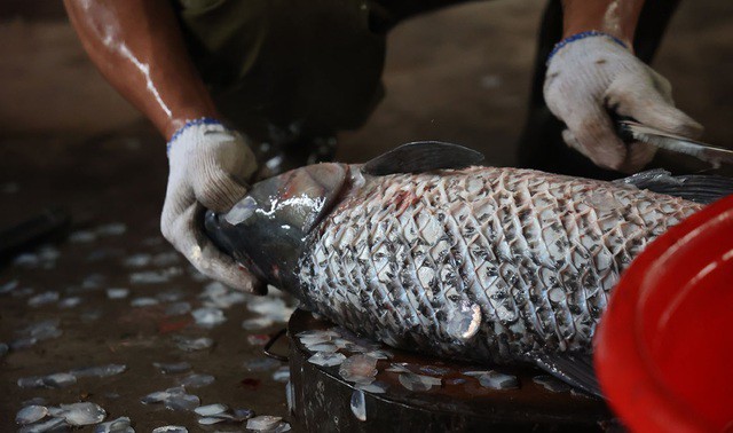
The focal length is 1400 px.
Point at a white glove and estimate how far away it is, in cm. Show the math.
Position in the image: (202, 189)
Edges: (202, 120), (209, 276)
Apparent span = sqrt((209 - 202)^2 + (276 - 120)^2) = 156 px
True span ≈ 16.0 cm
Depth = focal length * true span / apparent span = 1400 * 16.0 / 156 = 143.6 cm
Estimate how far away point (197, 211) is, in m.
1.44
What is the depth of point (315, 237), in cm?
130.8
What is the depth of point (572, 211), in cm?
121.4
